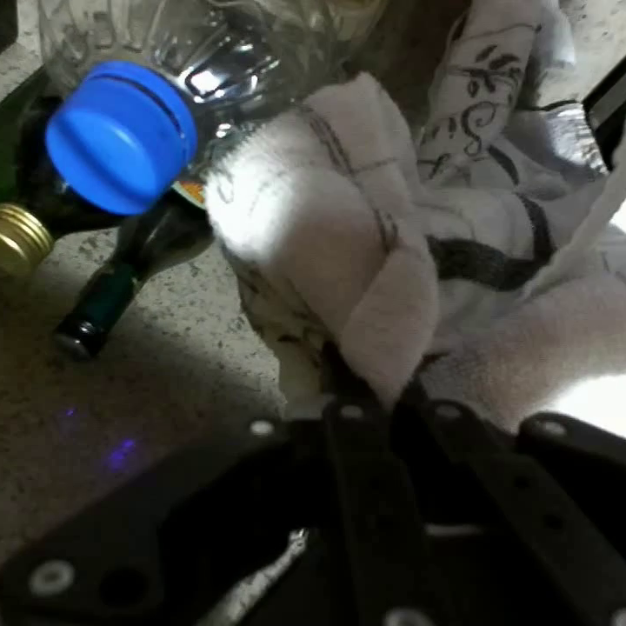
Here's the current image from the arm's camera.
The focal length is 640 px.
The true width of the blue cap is 1.5 inches.
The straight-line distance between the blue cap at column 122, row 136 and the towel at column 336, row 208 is 2.8 inches.
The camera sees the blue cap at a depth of 7.3 inches.
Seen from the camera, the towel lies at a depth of 6.0 inches.
